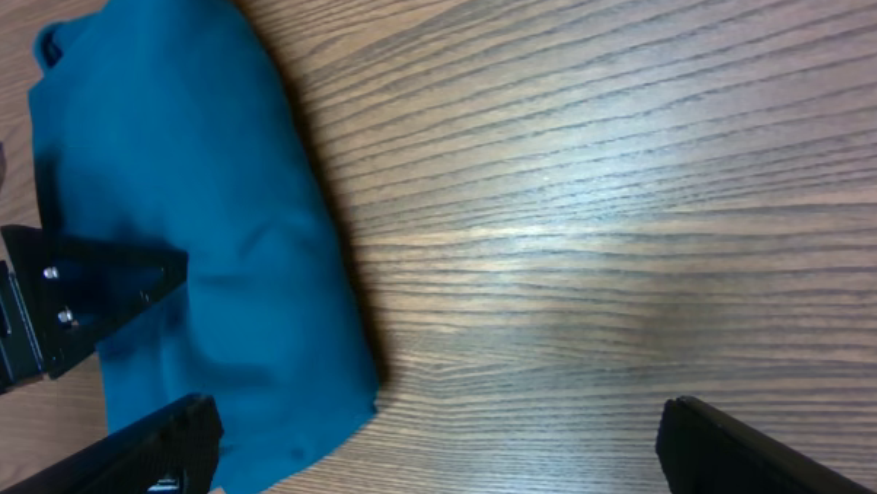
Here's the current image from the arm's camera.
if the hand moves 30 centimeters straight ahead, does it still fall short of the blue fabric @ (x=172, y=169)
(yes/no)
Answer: no
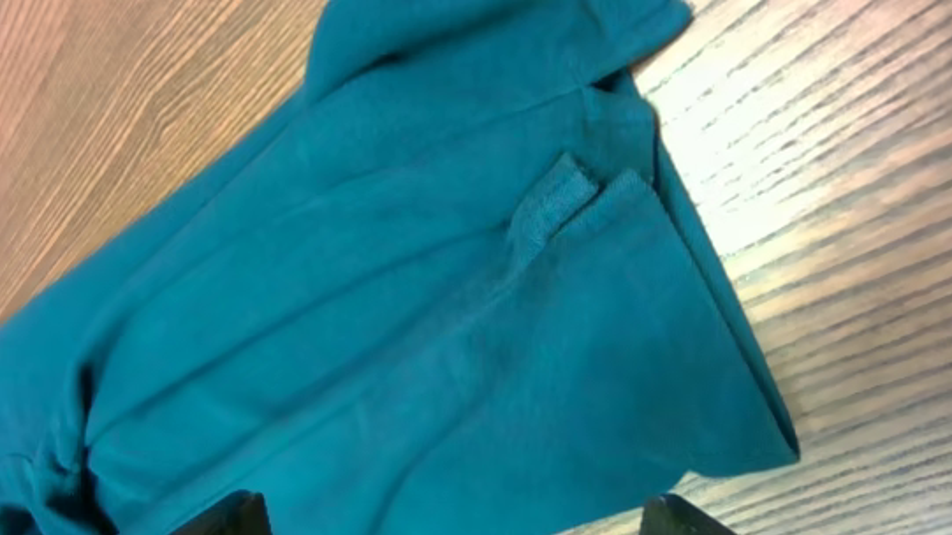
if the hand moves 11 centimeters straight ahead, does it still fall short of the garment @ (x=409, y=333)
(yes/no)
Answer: yes
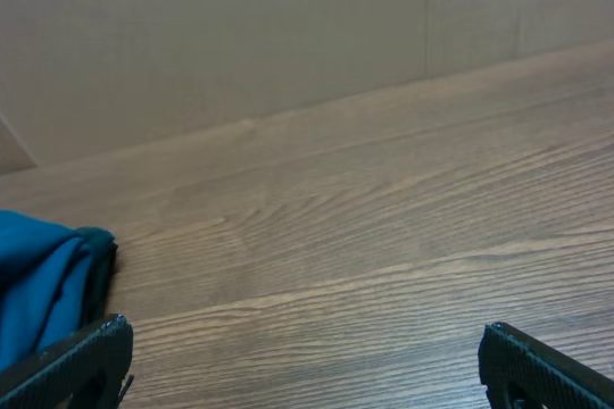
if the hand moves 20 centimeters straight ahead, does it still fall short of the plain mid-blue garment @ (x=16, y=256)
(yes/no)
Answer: no
